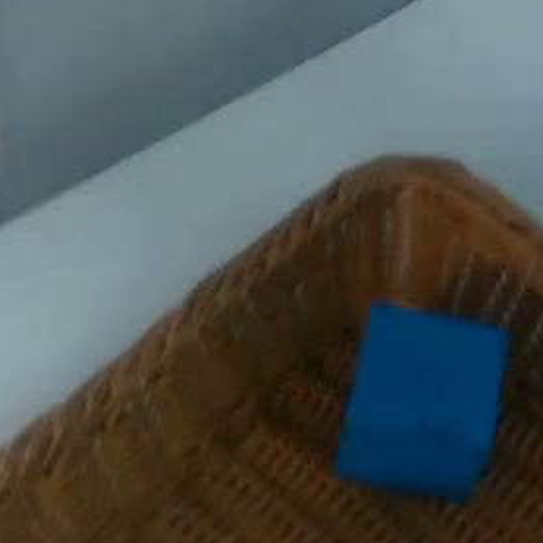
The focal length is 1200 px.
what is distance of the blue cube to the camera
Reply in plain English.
The blue cube sits about 397 mm away.
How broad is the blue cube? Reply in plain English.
Close to 48 mm.
